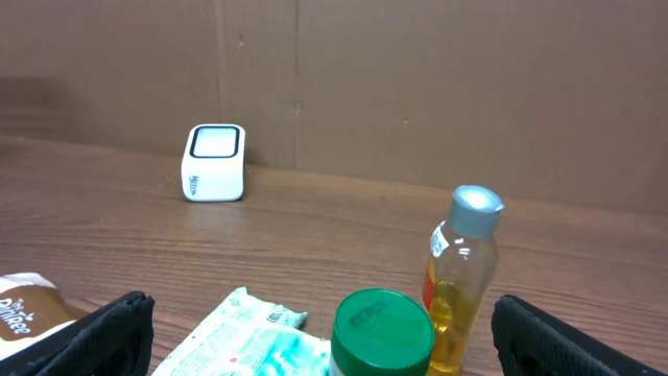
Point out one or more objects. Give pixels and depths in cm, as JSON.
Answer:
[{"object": "jar", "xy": [381, 333], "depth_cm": 20.7}]

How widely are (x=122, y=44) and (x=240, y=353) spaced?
0.620 m

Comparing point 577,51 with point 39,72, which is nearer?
point 577,51

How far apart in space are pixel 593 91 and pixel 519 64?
0.389 ft

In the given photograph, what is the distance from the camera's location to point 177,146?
684 mm

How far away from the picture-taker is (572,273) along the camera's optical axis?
1.329 ft

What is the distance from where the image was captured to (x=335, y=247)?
43.1cm

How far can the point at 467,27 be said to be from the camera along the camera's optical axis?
19.82 inches

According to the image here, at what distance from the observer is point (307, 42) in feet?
1.819

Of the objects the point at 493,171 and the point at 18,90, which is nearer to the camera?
the point at 493,171

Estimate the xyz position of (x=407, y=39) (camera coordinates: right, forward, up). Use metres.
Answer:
(0.119, 0.525, 0.229)

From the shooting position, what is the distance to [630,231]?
0.505 meters

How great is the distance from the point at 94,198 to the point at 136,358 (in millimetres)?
519

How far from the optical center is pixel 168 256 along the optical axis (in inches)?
15.57

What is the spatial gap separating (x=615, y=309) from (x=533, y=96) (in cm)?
32.0

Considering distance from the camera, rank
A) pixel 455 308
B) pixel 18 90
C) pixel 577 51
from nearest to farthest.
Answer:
pixel 455 308 → pixel 577 51 → pixel 18 90

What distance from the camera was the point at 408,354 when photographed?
0.635 ft

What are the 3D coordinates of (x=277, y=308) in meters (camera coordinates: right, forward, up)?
(-0.049, 0.309, -0.112)
